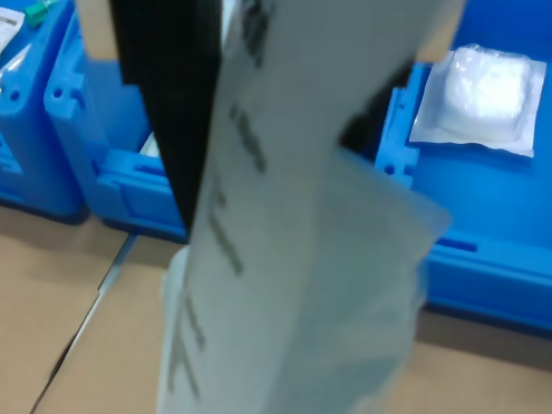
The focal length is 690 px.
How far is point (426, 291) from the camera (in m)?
0.350
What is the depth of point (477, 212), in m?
0.407
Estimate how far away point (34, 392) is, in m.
0.350
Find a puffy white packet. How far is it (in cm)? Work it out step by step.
Pixel: (481, 92)
Endpoints: (471, 143), (486, 48)
Span in pixels = √((486 − 471)² + (143 − 48)²) = 96 px
Physical span ≈ 6.2 cm
Distance = focal length × physical span / span in pixels = 690 × 6.2 / 96 = 44.6 cm
